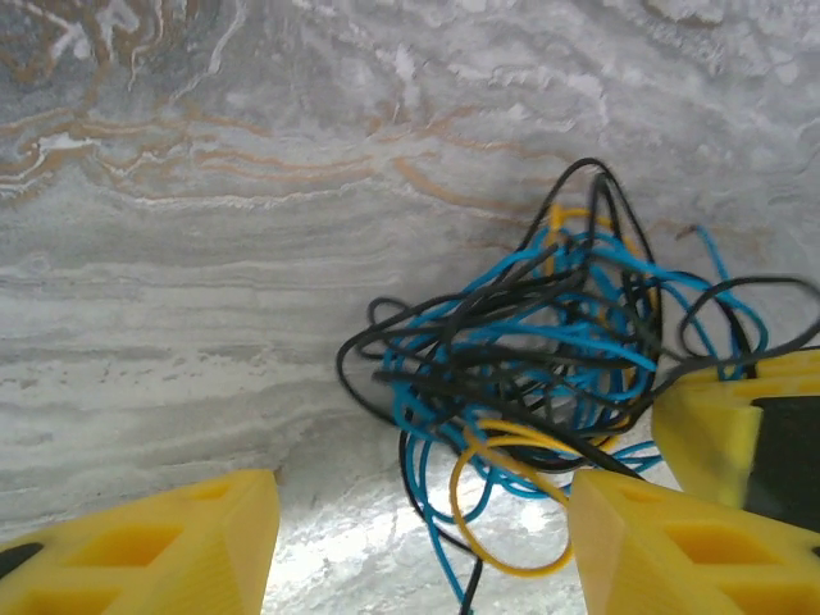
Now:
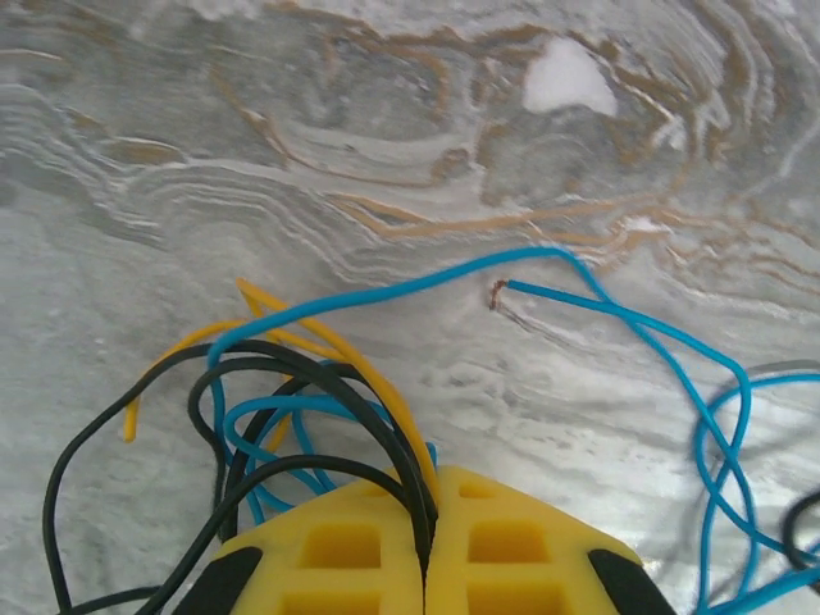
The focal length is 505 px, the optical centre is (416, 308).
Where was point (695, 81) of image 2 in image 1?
out of view
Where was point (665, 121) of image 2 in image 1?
[62, 31]
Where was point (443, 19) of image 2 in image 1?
out of view
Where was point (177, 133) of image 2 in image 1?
out of view
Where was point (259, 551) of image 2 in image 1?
on the gripper
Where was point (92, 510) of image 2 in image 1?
out of view
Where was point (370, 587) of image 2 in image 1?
on the gripper
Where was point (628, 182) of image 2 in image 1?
[32, 101]
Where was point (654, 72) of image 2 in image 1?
out of view
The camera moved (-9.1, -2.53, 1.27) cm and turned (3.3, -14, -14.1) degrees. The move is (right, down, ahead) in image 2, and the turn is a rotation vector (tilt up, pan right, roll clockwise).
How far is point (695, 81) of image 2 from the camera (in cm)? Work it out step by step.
Same point in image 1: out of view, so can't triangulate
Estimated depth ≈ 11.6 cm
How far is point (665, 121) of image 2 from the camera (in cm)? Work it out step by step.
Same point in image 1: (62, 31)
Lens distortion: small
With the camera's turn undone = (62, 31) rotated by (-3.3, 14, 14.1) degrees = (289, 42)
Parallax in x = 289 - 665 = -376 px
Pixels from centre = 289 - 416 = -127 px
Depth = (focal length · move right - pixels from centre · move ahead) / parallax = (505 · (-9.1) - (-127) · 1.27) / (-376) = (-4595.5 - (-161.29)) / (-376) = -4434.21 / (-376) = 11.8 cm
